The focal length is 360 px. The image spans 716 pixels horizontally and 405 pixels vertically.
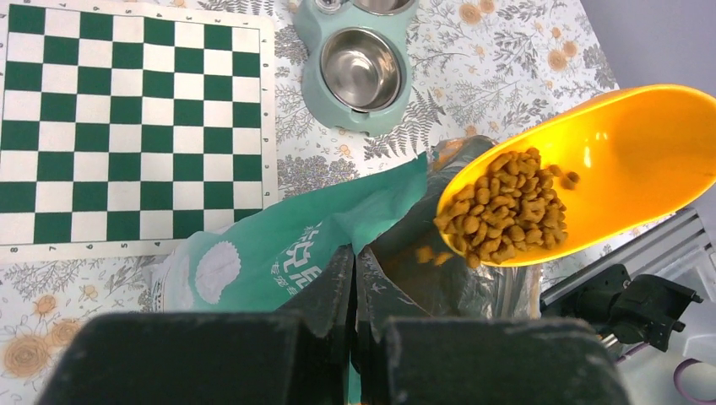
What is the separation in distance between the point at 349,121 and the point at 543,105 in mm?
362

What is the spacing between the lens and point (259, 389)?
0.098ft

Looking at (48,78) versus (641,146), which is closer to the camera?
(641,146)

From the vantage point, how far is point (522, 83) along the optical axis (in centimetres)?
62.1

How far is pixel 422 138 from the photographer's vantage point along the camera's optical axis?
0.56m

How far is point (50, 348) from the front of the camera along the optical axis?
0.41m

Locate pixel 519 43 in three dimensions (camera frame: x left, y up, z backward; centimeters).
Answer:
(-28.0, 28.6, -63.1)

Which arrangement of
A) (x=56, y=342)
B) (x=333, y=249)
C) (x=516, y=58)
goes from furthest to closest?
(x=516, y=58)
(x=56, y=342)
(x=333, y=249)

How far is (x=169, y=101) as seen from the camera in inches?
18.66

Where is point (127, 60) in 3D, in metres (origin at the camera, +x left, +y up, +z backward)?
(0.303, 0.190, -0.468)

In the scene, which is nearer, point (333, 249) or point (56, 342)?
point (333, 249)

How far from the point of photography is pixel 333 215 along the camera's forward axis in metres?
0.16

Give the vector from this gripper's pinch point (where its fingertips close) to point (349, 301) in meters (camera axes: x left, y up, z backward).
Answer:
(0.001, -0.006, 0.057)

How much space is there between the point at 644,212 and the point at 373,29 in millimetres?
440

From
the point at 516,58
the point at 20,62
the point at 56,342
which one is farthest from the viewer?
the point at 516,58

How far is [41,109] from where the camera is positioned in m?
0.44

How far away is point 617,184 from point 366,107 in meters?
0.39

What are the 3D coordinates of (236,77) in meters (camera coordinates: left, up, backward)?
(0.170, 0.179, -0.500)

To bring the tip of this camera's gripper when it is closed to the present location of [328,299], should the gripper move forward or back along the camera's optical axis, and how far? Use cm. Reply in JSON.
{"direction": "back", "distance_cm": 6.2}

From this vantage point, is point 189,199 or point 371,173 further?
point 371,173

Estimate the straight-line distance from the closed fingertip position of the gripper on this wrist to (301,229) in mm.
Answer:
40

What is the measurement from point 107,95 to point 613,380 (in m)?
0.57

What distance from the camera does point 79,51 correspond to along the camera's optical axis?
1.494 ft

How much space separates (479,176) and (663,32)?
2.335 ft

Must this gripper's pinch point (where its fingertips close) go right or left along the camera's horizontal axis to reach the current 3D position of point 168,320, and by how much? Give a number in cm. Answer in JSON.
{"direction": "left", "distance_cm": 1.6}

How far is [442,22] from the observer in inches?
23.50

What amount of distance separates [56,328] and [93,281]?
0.06m
